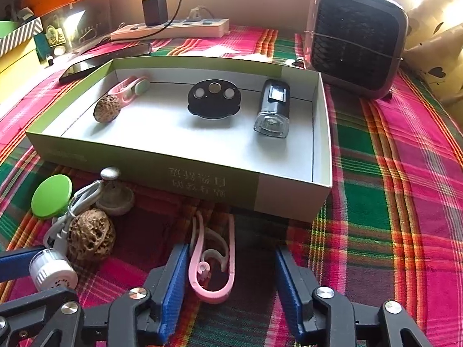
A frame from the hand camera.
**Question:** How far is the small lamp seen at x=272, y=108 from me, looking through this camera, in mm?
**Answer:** About 175 millimetres from the camera.

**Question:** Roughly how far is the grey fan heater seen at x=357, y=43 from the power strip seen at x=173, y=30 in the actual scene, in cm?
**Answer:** Roughly 33.9 centimetres.

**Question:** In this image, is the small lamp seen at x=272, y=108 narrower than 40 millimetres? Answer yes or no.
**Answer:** Yes.

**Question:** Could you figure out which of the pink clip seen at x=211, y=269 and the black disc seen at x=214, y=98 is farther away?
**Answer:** The black disc is the farther one.

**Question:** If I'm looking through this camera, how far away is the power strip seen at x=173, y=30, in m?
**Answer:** Around 0.373 metres.

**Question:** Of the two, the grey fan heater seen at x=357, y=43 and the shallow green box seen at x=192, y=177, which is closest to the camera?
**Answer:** That's the shallow green box.

